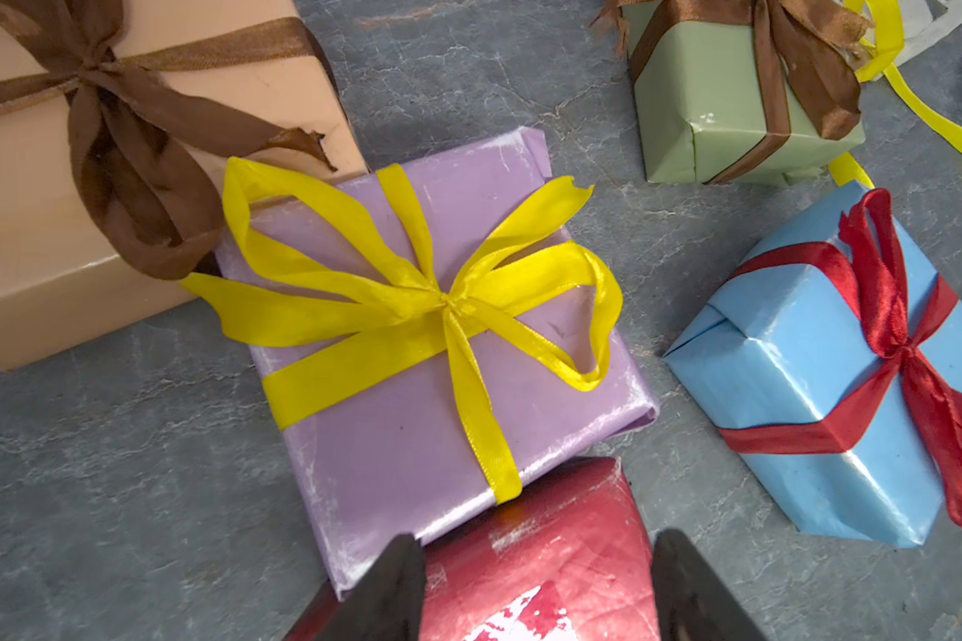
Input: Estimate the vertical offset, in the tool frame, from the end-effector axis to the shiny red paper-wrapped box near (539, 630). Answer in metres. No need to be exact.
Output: The up/down offset of the shiny red paper-wrapped box near (539, 630) from the tool axis, in the gripper's frame, is 0.08 metres down.
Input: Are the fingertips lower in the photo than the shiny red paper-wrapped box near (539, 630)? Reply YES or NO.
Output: NO.
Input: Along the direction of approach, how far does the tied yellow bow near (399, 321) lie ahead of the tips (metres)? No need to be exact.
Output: It's 0.08 metres.
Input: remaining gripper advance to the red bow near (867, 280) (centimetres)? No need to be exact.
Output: About 15 centimetres, forward only.
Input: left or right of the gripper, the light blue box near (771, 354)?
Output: Pretty sure it's right.
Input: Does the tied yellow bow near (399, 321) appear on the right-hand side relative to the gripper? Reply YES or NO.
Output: NO
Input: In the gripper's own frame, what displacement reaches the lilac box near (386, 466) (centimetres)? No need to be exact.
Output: The TCP reaches the lilac box near (386, 466) after a tool-frame translation of 5 centimetres to the left, 3 centimetres down and 5 centimetres forward.
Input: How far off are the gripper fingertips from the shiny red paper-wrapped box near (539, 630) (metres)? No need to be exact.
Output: The fingertips are 0.09 metres from the shiny red paper-wrapped box near (539, 630).
